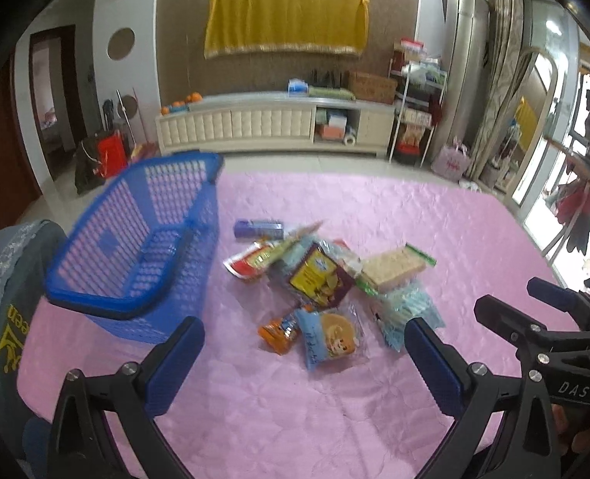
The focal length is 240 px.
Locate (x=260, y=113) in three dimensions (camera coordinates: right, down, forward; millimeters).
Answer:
(-218, -770, 1292)

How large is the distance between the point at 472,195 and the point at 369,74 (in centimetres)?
127.3

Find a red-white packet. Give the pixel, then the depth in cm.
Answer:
(251, 261), 27.6 cm

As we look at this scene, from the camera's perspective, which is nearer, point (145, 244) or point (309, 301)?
point (309, 301)

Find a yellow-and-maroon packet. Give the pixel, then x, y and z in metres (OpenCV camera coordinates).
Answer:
(318, 277), at (0.024, 0.038, 0.235)

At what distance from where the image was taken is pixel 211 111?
1.24m

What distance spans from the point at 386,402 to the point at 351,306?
11.1 cm

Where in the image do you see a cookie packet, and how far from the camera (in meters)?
[332,336], 0.211 meters

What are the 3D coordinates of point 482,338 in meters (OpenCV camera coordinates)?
(0.248, 0.129, 0.218)

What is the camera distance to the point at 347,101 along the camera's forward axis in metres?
1.26

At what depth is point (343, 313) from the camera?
0.767ft

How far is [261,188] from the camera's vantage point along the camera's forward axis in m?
0.44

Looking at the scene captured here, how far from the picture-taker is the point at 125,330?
17.4cm

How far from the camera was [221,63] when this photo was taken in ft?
4.12

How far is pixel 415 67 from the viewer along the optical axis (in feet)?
3.42

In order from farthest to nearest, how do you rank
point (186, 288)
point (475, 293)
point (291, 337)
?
point (475, 293) → point (291, 337) → point (186, 288)

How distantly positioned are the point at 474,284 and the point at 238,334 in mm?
344

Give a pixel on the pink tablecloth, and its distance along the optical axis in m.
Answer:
[434,221], 0.391 m

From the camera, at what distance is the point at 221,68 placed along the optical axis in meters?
1.29

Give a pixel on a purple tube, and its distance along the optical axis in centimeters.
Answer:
[258,228], 33.0 centimeters

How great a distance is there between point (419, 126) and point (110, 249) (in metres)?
1.72

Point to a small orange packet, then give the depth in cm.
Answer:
(278,333), 22.2 cm

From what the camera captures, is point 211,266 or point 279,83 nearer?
point 211,266
